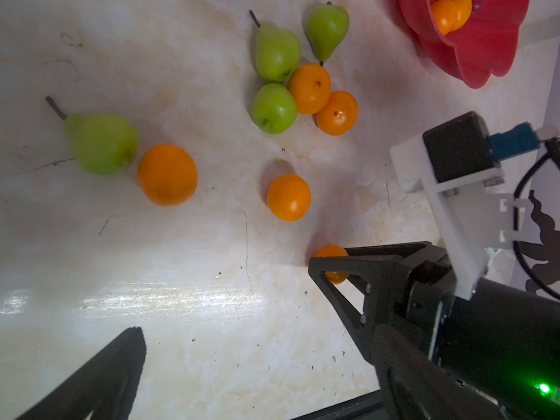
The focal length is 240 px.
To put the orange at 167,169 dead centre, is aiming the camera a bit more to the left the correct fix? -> Yes
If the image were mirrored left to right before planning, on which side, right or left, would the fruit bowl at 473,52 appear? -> Left
